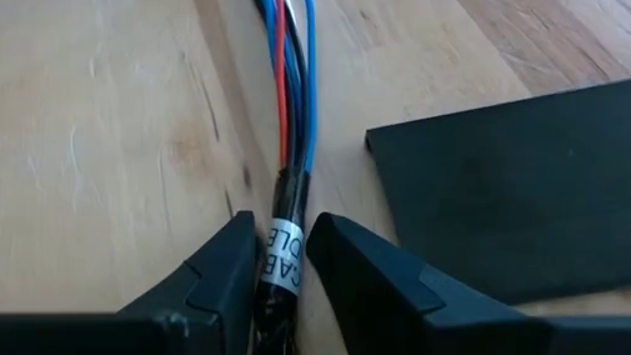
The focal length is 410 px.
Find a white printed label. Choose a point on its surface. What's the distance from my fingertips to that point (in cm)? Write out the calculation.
Where the fingertips would meet: pixel (297, 232), depth ≈ 10.9 cm
White printed label: pixel (283, 268), depth ≈ 9.6 cm
Ahead = object depth - fingertip depth = 9.6 - 10.9 = -1.3 cm
Right of the fingertips ≈ -0.5 cm
Down from the fingertips ≈ 0.6 cm
Straight-line distance = √(ahead² + right² + down²) = √((-1.3)² + (-0.5)² + 0.6²) = 1.5 cm
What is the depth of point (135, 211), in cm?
11.4
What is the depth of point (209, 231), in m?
0.108
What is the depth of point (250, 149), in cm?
11.8
